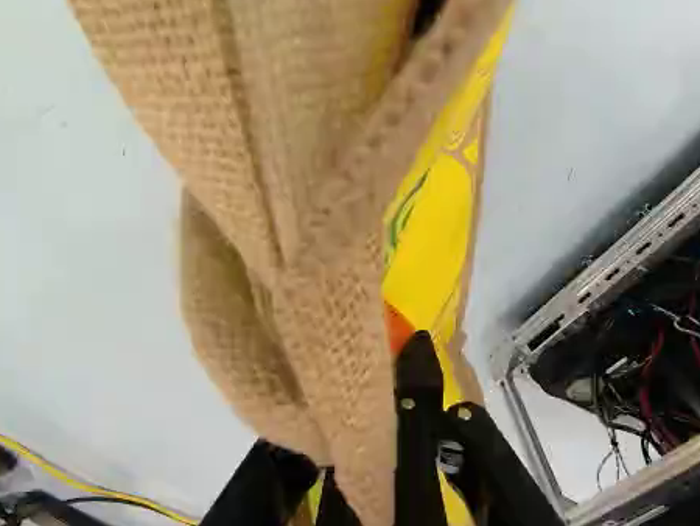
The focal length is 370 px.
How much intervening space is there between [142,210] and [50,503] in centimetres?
91.4

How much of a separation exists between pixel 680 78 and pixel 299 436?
0.58m

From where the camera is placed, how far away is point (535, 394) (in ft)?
2.44

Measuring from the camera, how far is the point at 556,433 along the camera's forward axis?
827 millimetres

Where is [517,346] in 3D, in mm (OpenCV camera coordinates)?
(268, 133, 576)

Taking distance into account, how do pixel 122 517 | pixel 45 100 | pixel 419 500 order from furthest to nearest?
pixel 122 517 → pixel 45 100 → pixel 419 500

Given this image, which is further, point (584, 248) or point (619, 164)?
point (584, 248)

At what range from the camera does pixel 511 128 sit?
0.46 m

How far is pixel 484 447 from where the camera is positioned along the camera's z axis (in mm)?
111

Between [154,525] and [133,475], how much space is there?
0.860 feet

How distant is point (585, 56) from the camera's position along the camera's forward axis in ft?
1.33

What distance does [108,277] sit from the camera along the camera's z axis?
23.15 inches

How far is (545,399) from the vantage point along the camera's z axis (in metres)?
0.76

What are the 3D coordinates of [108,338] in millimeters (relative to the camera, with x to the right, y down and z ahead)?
(-401, 126, 657)

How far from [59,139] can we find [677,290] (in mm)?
806

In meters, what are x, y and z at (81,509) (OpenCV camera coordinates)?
(-0.682, 0.630, 1.000)

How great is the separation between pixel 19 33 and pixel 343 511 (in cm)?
55.9

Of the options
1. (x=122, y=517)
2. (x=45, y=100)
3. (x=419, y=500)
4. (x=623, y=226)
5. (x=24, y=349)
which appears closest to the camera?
(x=419, y=500)

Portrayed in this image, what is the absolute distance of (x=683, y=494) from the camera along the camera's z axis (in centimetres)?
32.5

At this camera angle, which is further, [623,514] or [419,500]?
[623,514]

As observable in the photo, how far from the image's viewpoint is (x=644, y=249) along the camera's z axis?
46.6 centimetres

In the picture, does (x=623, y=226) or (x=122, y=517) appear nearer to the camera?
(x=623, y=226)

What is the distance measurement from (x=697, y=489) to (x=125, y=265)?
0.73 metres
